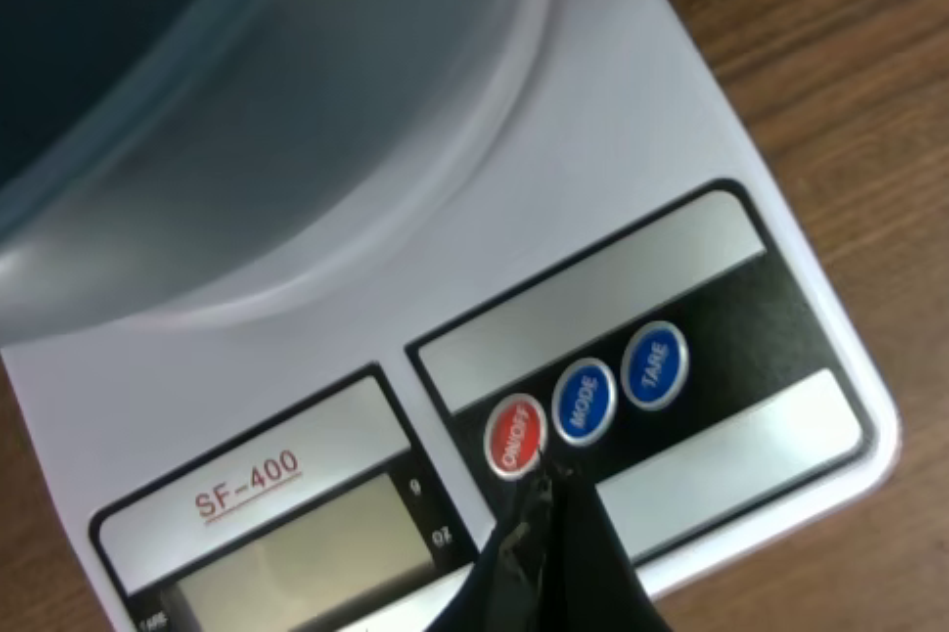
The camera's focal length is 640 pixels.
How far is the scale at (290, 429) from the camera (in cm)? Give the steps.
Physical size ≈ 15.3 cm
Edge pixels: (73, 547), (767, 172)
Apparent size = √((767 - 73)² + (547 - 172)²) = 789 px
Depth = focal length × physical size / apparent size = 640 × 15.3 / 789 = 12.4 cm
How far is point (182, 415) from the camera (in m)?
0.123
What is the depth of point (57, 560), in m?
0.148
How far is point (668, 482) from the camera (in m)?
0.115
